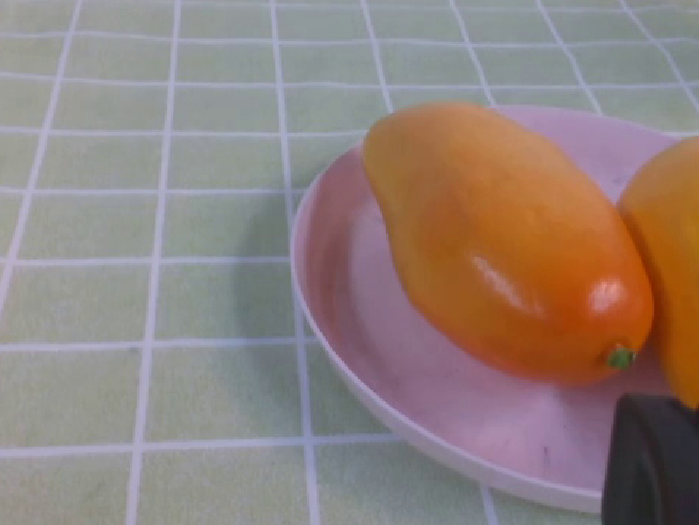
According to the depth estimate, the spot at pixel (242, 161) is 36.3 centimetres from the camera.
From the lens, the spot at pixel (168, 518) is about 23.8 centimetres away.
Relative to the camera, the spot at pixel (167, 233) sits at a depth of 32.6 centimetres.
